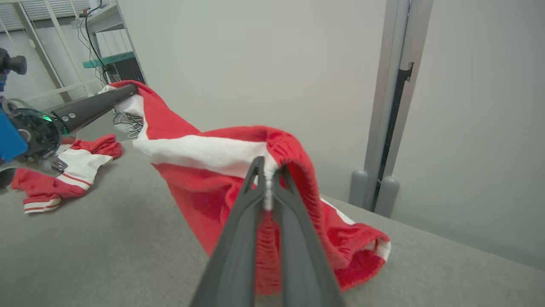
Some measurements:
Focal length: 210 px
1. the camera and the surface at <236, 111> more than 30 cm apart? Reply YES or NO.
YES
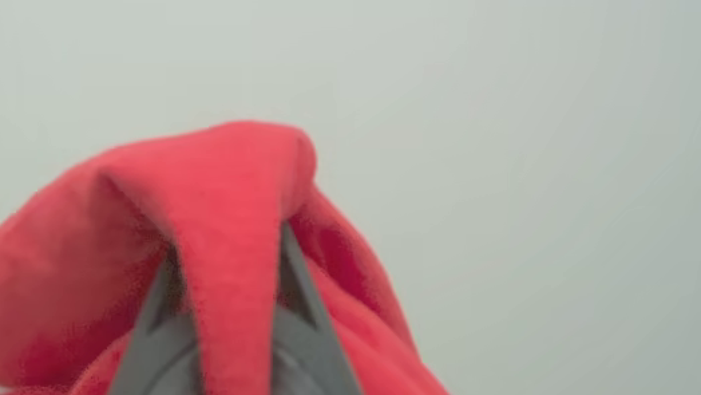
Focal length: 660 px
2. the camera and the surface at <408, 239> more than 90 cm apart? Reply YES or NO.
NO
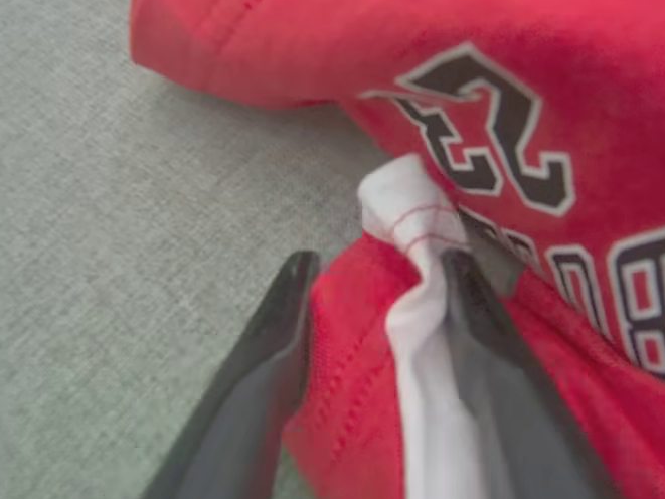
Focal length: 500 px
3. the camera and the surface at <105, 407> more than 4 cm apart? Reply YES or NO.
YES
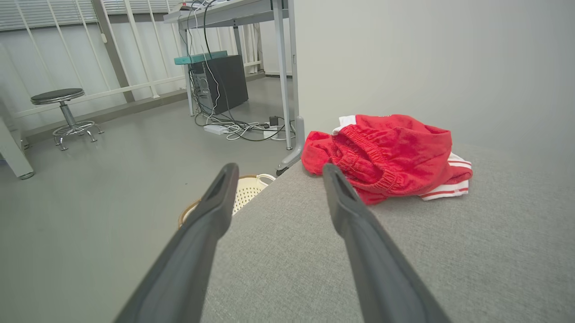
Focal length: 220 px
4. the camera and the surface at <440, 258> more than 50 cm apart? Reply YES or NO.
NO
